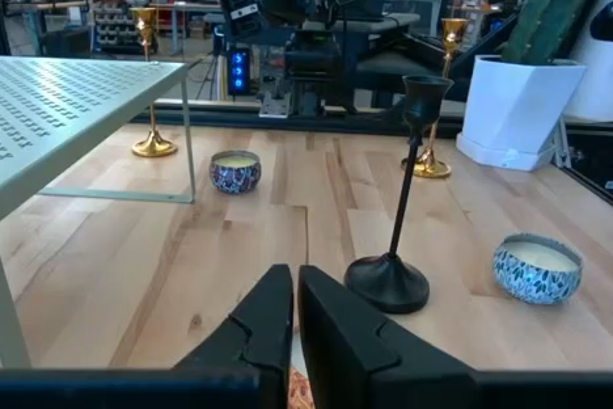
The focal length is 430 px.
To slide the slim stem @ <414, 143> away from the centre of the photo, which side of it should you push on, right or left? left
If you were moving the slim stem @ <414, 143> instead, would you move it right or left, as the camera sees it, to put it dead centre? left
